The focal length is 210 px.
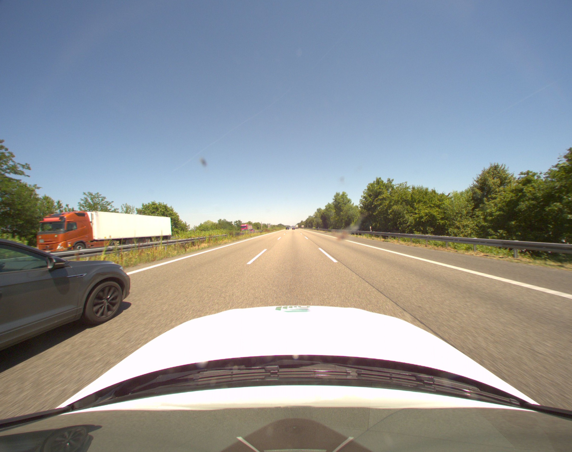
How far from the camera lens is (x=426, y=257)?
9.60 meters

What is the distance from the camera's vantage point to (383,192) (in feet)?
105

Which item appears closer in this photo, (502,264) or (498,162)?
(502,264)

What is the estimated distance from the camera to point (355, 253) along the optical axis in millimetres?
11852

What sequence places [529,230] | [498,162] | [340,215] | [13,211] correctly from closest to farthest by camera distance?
[529,230]
[498,162]
[13,211]
[340,215]

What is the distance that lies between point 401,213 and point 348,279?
2086cm

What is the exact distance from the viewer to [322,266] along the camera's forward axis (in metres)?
8.02

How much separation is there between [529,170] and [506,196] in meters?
3.73

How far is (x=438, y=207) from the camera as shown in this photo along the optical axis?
904 inches

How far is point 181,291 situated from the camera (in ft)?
16.9

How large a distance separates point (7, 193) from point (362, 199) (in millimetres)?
46044

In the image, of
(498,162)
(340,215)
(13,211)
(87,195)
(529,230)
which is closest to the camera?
(529,230)

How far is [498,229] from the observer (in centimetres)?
1589

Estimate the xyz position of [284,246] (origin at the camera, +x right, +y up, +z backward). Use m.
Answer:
(-0.45, -1.68, -16.74)

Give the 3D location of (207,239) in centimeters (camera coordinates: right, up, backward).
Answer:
(-727, -124, -1875)

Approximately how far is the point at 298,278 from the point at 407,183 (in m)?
33.3

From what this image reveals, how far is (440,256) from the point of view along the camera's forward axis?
9.94m

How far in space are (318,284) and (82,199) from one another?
157ft

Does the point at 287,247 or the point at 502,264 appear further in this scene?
the point at 287,247

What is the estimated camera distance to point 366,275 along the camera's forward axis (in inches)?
252

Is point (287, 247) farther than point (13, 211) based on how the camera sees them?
No

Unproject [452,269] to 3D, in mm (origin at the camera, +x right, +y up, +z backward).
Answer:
(5433, -1463, -7150)

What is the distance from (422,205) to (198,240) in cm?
2344
